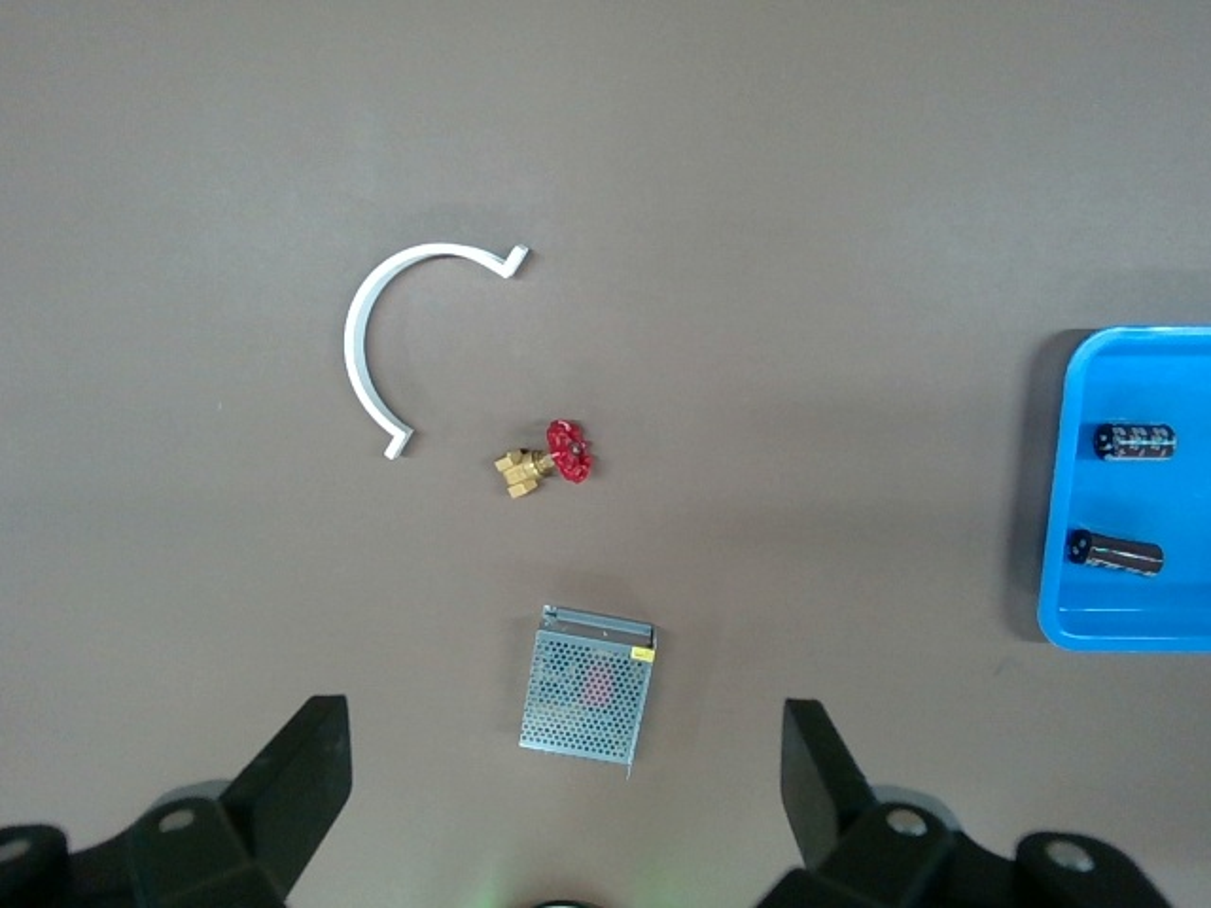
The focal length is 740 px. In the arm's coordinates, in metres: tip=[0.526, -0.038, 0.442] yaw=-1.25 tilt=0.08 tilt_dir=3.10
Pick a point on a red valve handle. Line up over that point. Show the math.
Red valve handle: at (564, 436)
Spot straight below the gripper: (614, 449)
Gap right in the image ≈ -0.037 m
Gap up in the image ≈ 0.016 m
Image right, in the arm's axes = (cos(yaw), sin(yaw)) = (cos(-1.25), sin(-1.25)) = (0.315, -0.949)
Image up, in the arm's axes = (-sin(yaw), cos(yaw)) = (0.949, 0.315)
Move = gap right × image right + gap up × image up = -0.037 × (0.315, -0.949) + 0.016 × (0.949, 0.315) = (0.004, 0.040) m
Target = tip + move = (0.526, -0.038) + (0.004, 0.040) = (0.530, 0.002) m
Length of the move = √(0.004² + 0.040²) = 0.040 m
Lined up before the move (within 0.02 m)? 0.040 ≥ 0.02, so no
